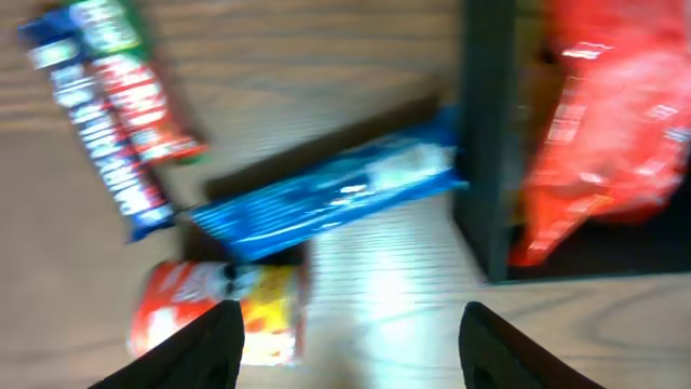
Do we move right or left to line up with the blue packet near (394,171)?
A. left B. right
B

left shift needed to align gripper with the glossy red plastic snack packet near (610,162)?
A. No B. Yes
A

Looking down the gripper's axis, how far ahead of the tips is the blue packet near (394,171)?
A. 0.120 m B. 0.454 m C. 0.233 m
A

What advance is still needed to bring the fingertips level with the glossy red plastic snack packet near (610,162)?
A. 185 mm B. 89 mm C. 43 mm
B

